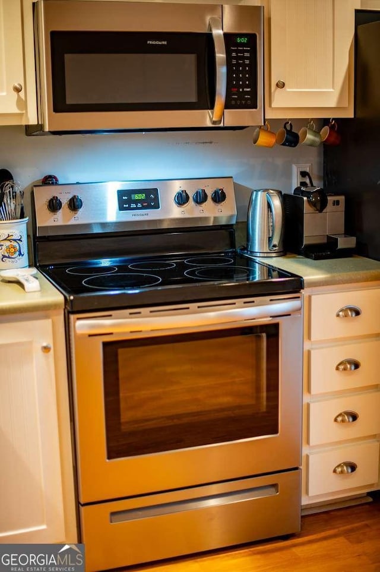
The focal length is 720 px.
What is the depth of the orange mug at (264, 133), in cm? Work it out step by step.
Edge pixels: (266, 122), (266, 147)
Actual size ≈ 9.2 cm
Apparent size = 147 - 122 = 25 px
Distance = focal length * actual size / apparent size = 720 * 9.2 / 25 = 265.0 cm
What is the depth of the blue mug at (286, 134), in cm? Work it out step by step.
Edge pixels: (288, 121), (288, 147)
Actual size ≈ 9.7 cm
Apparent size = 147 - 121 = 26 px
Distance = focal length * actual size / apparent size = 720 * 9.7 / 26 = 268.6 cm
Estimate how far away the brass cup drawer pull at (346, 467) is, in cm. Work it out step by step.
Edge pixels: (333, 469), (357, 468)
Actual size ≈ 8.4 cm
Apparent size = sqrt((357 - 333)^2 + (469 - 468)^2) = 24 px
Distance = focal length * actual size / apparent size = 720 * 8.4 / 24 = 252.0 cm
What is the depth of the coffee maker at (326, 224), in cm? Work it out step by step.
Edge pixels: (284, 238), (355, 238)
Actual size ≈ 25.6 cm
Apparent size = 355 - 284 = 71 px
Distance = focal length * actual size / apparent size = 720 * 25.6 / 71 = 259.6 cm
